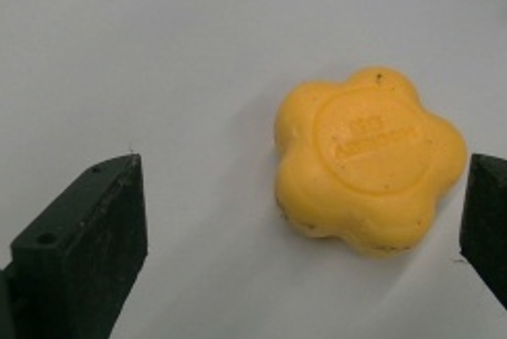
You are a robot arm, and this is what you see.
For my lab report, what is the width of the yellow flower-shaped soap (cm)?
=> 5.7 centimeters
